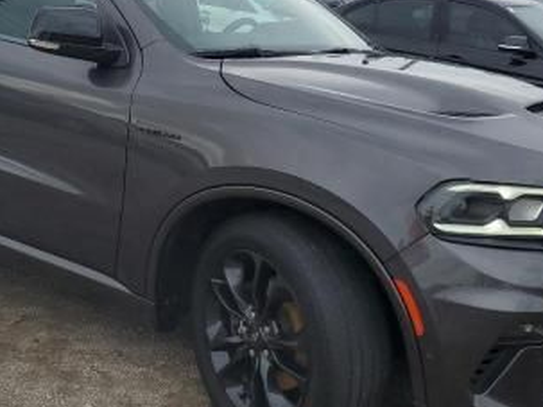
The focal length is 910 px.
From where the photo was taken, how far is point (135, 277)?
3247mm

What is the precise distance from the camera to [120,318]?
4.03 m

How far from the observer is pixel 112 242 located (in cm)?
327

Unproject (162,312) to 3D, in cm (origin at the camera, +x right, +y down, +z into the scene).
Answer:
(-39, 39, 327)

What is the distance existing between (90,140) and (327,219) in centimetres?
100

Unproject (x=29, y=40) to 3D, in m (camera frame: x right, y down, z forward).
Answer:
(-0.88, -0.60, 3.25)

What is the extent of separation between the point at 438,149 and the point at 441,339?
1.76 ft

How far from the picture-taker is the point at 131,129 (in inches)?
125

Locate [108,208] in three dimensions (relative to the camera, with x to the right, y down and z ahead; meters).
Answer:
(-0.59, 0.02, 3.25)

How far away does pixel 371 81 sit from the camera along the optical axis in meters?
3.15

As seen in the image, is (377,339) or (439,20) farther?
(439,20)

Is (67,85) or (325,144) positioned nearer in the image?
(325,144)

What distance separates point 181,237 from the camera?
318 cm

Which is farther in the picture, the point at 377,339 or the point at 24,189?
the point at 24,189

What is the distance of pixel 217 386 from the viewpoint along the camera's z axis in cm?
316

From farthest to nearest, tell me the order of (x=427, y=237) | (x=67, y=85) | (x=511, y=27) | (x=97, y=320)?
(x=511, y=27), (x=97, y=320), (x=67, y=85), (x=427, y=237)

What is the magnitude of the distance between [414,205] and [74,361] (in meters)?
1.65

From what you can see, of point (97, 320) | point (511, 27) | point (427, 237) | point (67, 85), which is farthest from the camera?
point (511, 27)

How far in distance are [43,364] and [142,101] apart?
3.81 feet

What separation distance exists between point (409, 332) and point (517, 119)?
79cm

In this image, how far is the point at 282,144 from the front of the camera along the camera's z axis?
2850 millimetres

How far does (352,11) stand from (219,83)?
6027 mm

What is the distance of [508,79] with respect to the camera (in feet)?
12.1
